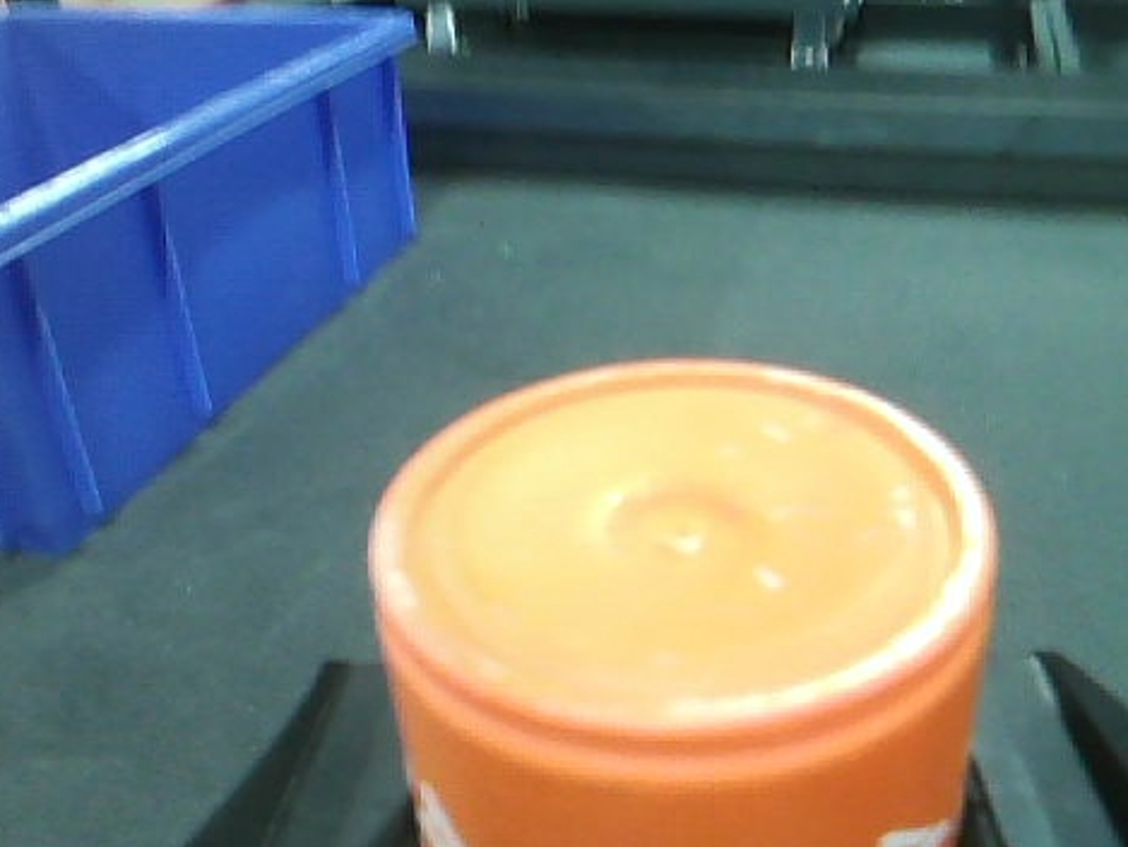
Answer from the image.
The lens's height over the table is 0.350 m.
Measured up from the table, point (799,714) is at 0.295 m.
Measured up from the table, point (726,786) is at 0.291 m.
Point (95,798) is 0.000 m above the table.
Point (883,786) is 0.288 m above the table.
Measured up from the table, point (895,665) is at 0.296 m.
